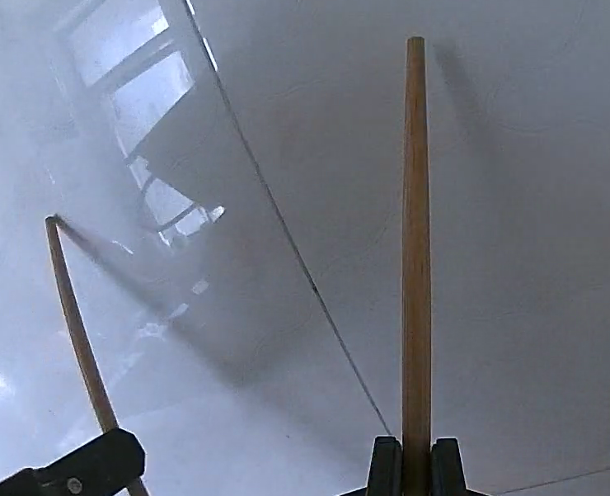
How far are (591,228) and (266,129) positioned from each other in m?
0.123

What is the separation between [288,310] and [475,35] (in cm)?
12.9

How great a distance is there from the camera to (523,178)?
0.160m

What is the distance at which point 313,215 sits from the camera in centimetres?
19.2

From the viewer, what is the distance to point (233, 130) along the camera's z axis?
0.631 feet

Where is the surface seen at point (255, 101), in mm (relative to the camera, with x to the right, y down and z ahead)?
(-20, -55, 186)

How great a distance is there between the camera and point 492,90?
0.155 meters

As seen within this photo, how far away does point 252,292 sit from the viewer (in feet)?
0.699

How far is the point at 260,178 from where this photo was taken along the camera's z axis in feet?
0.641

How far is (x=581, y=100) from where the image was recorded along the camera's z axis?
14.5cm

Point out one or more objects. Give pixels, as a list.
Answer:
- curved stick (90,357)

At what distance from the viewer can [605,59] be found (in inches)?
5.42

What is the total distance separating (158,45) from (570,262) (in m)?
0.181

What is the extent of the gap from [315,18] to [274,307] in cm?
11.5

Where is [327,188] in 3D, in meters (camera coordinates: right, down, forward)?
(0.008, -0.022, 0.187)
